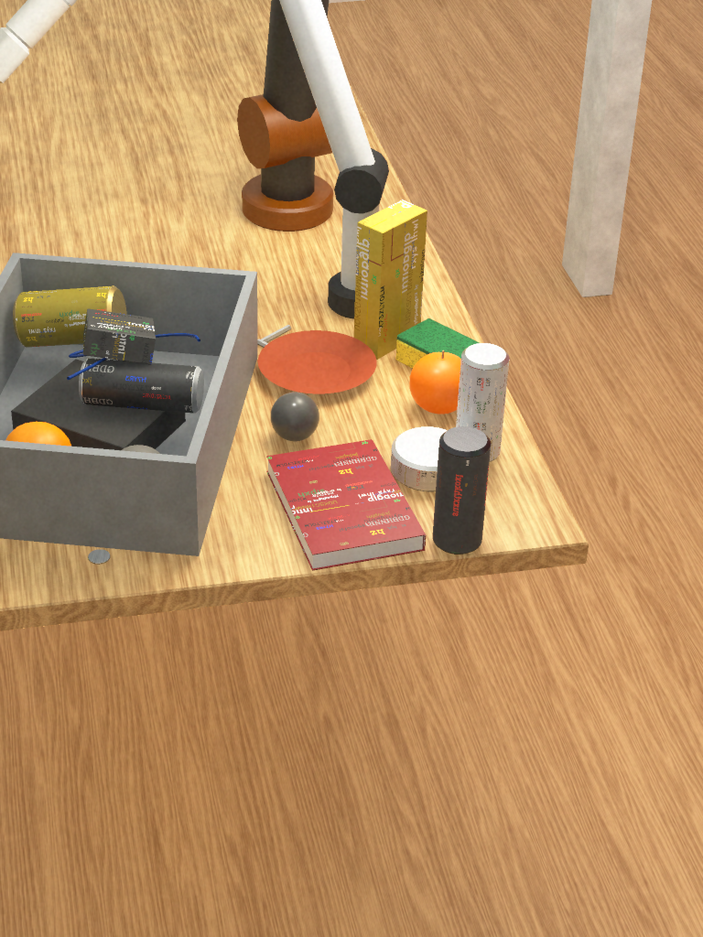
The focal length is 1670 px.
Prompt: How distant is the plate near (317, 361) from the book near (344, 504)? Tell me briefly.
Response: Best guess: 0.32 m.

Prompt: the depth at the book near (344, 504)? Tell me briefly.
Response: Maybe 1.80 m.

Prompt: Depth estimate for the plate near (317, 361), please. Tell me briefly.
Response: Close to 2.06 m.

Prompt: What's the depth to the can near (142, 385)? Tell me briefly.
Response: Estimated at 1.86 m.

